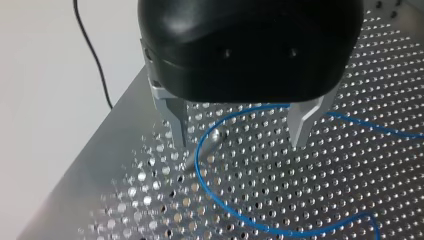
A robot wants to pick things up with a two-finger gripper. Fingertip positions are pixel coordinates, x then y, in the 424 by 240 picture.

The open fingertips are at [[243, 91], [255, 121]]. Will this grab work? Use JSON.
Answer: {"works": false, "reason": "slips"}

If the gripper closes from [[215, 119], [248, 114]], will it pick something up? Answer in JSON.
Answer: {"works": false, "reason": "slips"}

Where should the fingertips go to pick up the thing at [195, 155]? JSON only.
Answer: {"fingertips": [[212, 116], [228, 137]]}

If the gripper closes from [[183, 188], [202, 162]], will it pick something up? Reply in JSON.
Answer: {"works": false, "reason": "blocked"}

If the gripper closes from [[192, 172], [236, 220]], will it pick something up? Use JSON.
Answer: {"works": true}

